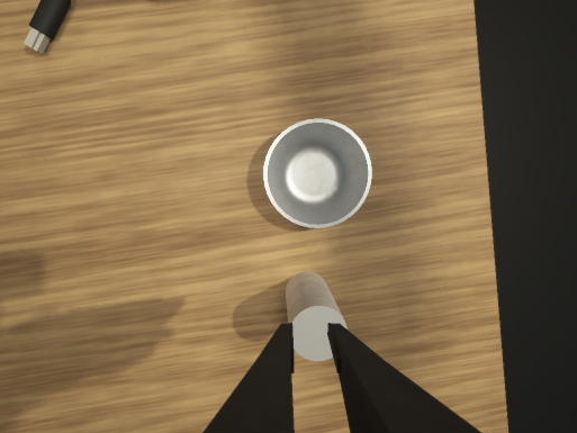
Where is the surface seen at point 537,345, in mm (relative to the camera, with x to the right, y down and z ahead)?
(877, 457, 1158)

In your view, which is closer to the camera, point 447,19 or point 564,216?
point 447,19

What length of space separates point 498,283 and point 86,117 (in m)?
1.275

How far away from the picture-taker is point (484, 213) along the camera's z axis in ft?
1.001

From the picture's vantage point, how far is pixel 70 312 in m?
0.299

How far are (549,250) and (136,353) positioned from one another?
1.318m

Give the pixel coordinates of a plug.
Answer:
[47,17]

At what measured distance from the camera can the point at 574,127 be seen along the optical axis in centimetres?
107.7

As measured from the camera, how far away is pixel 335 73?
28.5cm

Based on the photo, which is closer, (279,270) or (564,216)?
(279,270)

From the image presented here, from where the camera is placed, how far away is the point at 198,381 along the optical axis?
31.2 centimetres

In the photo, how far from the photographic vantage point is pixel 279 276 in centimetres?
30.3

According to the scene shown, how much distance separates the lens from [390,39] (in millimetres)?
284

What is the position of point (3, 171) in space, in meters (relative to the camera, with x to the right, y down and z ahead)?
(-0.248, -0.039, 0.283)

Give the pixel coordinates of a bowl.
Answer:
(317, 173)

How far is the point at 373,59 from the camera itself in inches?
11.23

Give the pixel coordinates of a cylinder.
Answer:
[312, 315]

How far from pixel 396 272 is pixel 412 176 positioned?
0.091 m

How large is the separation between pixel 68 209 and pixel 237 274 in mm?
161
